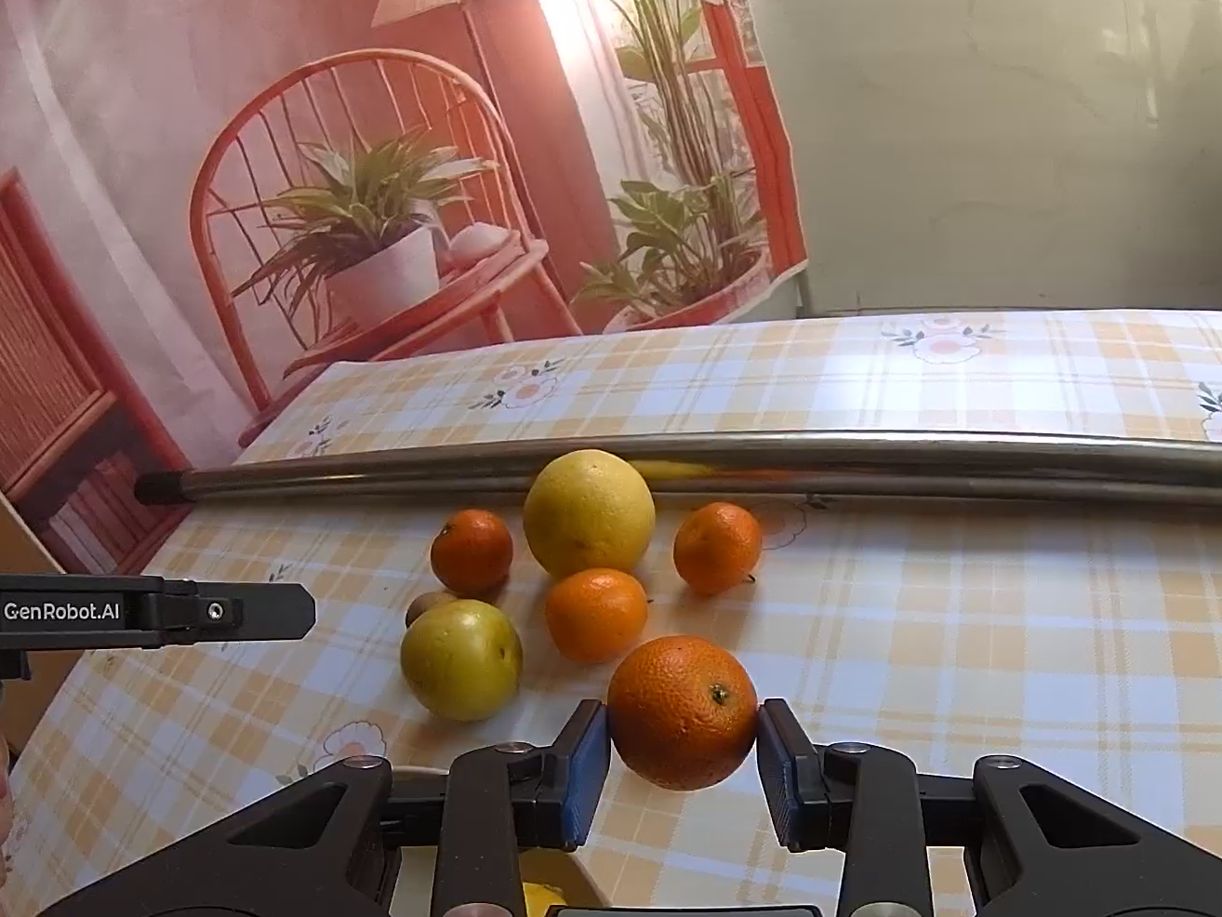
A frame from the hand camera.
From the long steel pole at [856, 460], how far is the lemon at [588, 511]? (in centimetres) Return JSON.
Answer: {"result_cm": 11.1}
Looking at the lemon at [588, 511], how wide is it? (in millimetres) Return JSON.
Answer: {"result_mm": 54}
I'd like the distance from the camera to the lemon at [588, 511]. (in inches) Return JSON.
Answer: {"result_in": 10.5}
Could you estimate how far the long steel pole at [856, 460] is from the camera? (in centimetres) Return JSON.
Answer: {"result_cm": 27.9}
